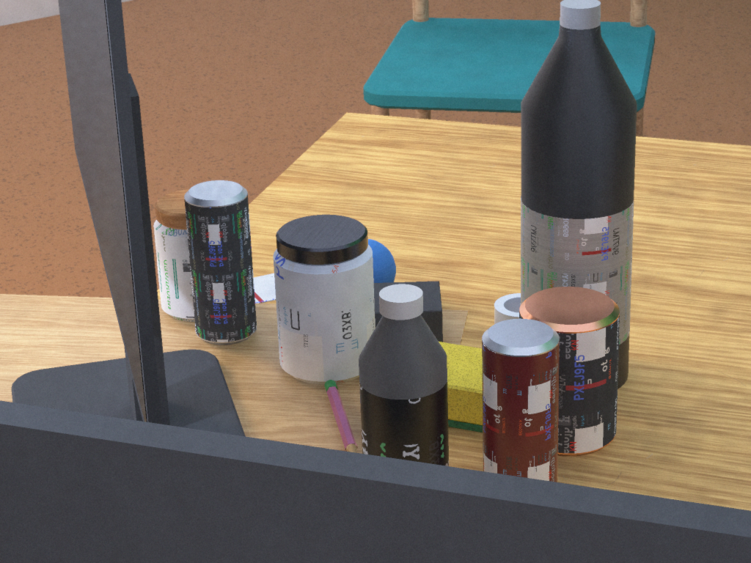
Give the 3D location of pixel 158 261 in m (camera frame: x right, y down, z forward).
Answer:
(-0.191, -0.018, 1.512)

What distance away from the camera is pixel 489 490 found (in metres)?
0.729

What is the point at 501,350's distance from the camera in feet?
3.824

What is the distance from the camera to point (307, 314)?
1373mm

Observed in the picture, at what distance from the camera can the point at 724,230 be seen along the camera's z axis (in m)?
1.672

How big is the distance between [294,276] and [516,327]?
24.0cm

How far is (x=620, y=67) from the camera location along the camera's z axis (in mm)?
2749

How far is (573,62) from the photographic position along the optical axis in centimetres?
128.0

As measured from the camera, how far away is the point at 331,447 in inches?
51.62

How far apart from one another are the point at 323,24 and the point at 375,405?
3.583 meters

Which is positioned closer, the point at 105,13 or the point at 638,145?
the point at 105,13

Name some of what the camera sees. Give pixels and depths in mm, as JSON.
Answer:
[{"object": "can", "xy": [582, 363], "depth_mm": 1255}, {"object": "jar", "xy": [323, 297], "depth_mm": 1365}]

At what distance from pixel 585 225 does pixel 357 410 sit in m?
0.233

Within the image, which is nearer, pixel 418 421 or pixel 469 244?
pixel 418 421

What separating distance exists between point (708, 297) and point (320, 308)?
37.9cm

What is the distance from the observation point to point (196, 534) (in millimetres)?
784

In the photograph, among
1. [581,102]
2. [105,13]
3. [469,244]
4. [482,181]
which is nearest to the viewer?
[105,13]

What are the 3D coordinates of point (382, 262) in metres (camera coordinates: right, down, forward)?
(0.006, -0.017, 1.517)
